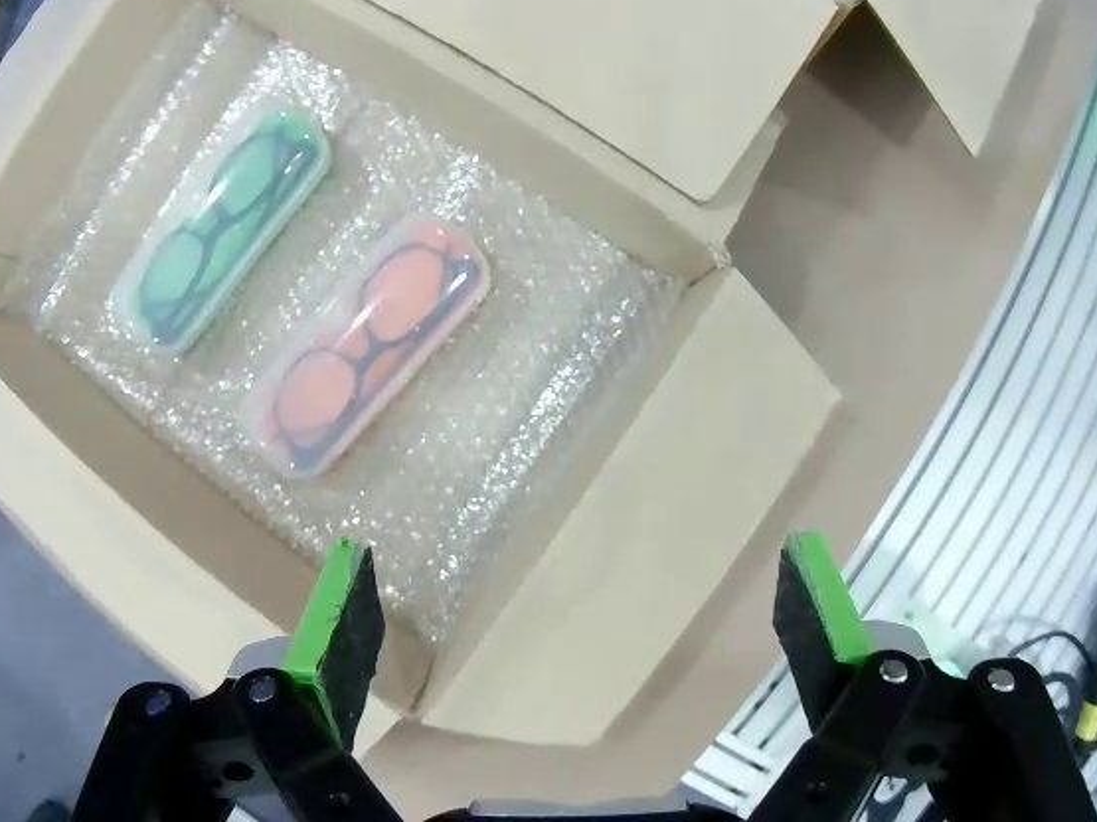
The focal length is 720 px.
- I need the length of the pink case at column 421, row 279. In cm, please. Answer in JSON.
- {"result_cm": 17.3}
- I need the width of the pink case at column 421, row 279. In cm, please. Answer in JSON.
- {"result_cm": 6.3}
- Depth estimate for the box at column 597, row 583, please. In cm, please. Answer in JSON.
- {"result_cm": 29.9}
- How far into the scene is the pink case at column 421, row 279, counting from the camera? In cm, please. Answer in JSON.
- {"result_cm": 40.4}
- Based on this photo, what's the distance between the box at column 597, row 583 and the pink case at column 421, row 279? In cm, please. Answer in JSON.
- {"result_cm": 20.0}
